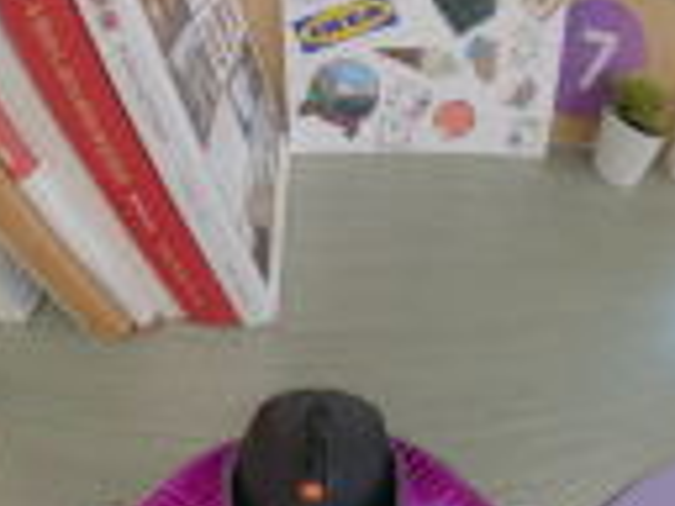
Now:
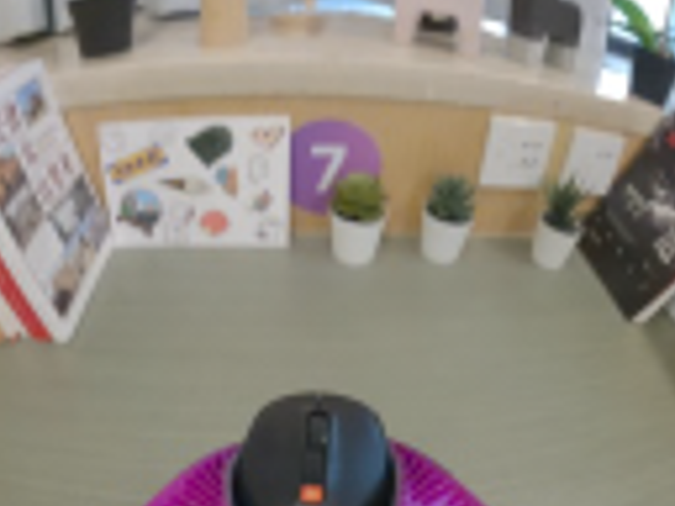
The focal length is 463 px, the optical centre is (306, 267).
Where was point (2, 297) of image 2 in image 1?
[138, 250]
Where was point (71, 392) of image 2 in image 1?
hidden
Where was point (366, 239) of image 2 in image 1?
[642, 155]
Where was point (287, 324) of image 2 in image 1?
[601, 269]
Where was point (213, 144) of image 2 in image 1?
[470, 4]
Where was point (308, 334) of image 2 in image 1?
[631, 284]
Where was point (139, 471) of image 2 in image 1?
out of view
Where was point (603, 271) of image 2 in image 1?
out of view
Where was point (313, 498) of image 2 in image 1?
moved
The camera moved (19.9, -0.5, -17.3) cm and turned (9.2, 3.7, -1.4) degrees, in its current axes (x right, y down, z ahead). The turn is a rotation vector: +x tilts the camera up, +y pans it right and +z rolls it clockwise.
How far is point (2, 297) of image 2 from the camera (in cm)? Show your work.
In image 1: (138, 250)
Lens distortion: too large to triangulate
Depth by eye ~ 37.3 cm
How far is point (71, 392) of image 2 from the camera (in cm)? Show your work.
In image 1: hidden, so can't triangulate
Depth by eye ~ 36.6 cm
